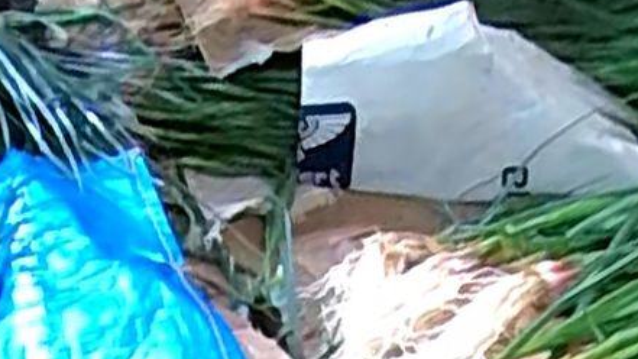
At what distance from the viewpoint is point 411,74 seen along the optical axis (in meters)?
1.31

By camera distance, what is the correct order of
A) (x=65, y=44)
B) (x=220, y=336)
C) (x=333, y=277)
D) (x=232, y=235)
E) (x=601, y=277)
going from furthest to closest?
(x=65, y=44) > (x=232, y=235) > (x=333, y=277) > (x=601, y=277) > (x=220, y=336)

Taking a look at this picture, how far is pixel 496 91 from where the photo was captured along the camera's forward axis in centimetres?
133.2

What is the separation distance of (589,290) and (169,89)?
652 millimetres

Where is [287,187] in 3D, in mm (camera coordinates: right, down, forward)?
(-40, 10, 1329)

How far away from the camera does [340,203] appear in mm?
1340

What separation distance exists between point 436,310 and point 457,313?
1.9 cm

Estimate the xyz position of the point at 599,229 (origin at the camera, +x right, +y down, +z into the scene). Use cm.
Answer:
(24.5, 4.4, 94.3)

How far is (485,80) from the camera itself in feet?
4.36

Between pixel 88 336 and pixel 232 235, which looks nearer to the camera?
pixel 88 336

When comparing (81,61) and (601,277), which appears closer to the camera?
(601,277)

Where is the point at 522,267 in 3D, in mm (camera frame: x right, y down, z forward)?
(161, 69, 847)

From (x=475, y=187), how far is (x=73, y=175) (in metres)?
0.54

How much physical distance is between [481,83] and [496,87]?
21 mm

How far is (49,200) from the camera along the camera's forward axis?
0.92 m

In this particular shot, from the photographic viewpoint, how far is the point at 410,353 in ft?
2.57

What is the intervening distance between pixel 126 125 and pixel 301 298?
418 mm

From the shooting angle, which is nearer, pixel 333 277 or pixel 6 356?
pixel 6 356

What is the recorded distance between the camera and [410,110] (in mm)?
1308

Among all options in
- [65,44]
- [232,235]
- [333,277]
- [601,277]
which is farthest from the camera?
[65,44]

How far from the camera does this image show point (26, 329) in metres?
0.75

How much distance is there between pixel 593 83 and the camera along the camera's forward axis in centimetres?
144.5

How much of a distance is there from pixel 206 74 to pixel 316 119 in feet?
0.51
